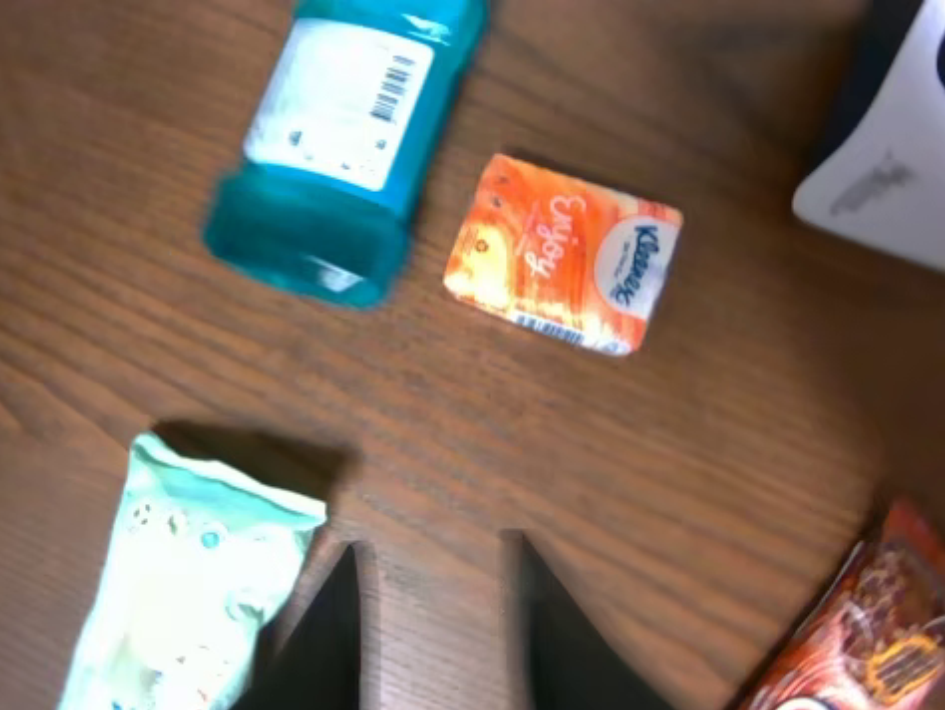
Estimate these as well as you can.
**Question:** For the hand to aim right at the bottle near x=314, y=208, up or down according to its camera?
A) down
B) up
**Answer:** B)

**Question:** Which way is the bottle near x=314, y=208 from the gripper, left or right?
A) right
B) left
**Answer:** B)

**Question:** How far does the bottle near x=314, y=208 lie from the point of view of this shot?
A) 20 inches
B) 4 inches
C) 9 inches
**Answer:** C)

